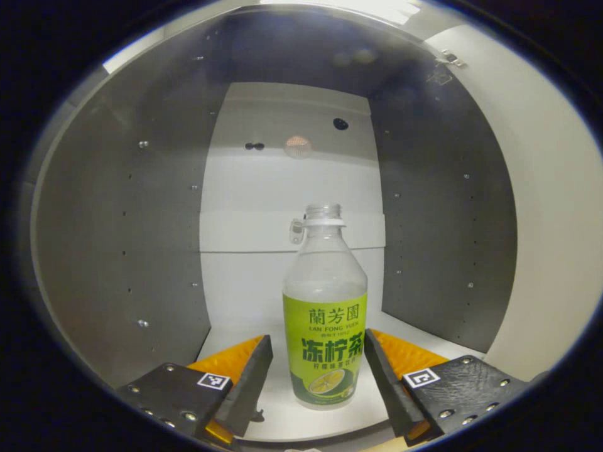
How far from the bottle at (325, 314) is the spot at pixel (436, 340) (mm)? A rough figure will do.
258 millimetres
Camera distance of the bottle at (325, 314) (mm)? A rough figure will do.
106 millimetres
how far away is the spot at pixel (323, 276) from the camera in this shot
I need it in mm. A rough figure will do.
115 millimetres
Say the depth of the spot at pixel (336, 129). I need it in mm. A rough figure will do.
395 millimetres
depth of the spot at pixel (404, 112)
I need it in mm. A rough figure will do.
288 millimetres
